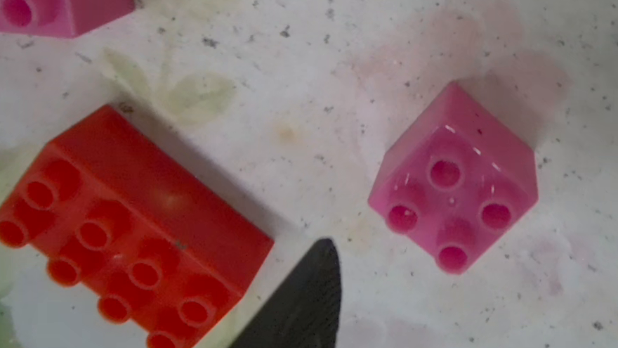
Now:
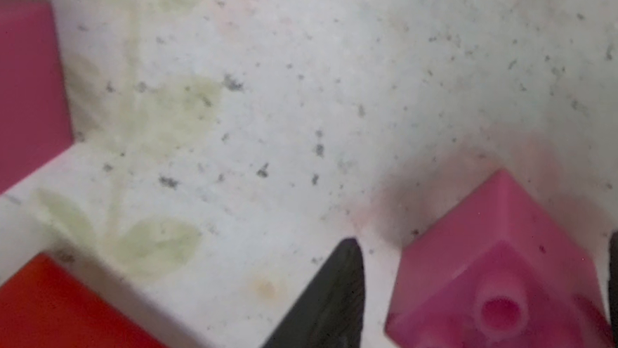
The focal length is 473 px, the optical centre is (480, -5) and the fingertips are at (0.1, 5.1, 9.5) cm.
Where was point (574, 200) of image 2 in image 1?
[534, 54]
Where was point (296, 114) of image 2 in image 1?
out of view
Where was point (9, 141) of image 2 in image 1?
out of view
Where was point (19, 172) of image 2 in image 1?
[98, 20]
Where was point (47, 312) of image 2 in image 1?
[115, 145]
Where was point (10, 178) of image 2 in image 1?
[92, 23]
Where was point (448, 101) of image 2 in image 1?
out of view
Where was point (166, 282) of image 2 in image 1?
[207, 130]
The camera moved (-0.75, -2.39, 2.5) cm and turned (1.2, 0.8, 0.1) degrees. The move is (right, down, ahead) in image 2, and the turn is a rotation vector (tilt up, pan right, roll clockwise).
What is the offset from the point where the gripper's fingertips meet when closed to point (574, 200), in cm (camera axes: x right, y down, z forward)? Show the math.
Match in image 1: (534, 54)
Lens distortion: small
Without the rotation = (534, 54) rotated by (-1.2, -0.8, -0.1) degrees = (528, 64)
Parallax in y = 64 − 200 = -136 px
Pixels from centre = 64 − (-5) = 69 px
Depth = (focal length × move down − pixels from centre × move ahead) ÷ parallax = (473 × (-2.39) − 69 × 2.5) ÷ (-136) = (-1130.47 − 172.5) ÷ (-136) = -1302.97 ÷ (-136) = 9.6 cm
Right of the camera ≈ 1.9 cm
Down from the camera ≈ 3.9 cm
From the fingertips = (right, down, depth) − fingertips = (1.9, 3.9, 9.6) − (0.1, 5.1, 9.5) = (1.8, -1.2, 0.1) cm
Between the fingers? maybe
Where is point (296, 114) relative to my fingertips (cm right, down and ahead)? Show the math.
Match in image 1: out of view, so can't triangulate
Depth ≈ 10.0 cm
Right of the camera ≈ -3.9 cm
Down from the camera ≈ 2.3 cm
From the fingertips = (right, down, depth) − fingertips = (-3.9, 2.3, 10.0) − (0.1, 5.1, 9.5) = (-4.0, -2.8, 0.5) cm
Between the fingers? no
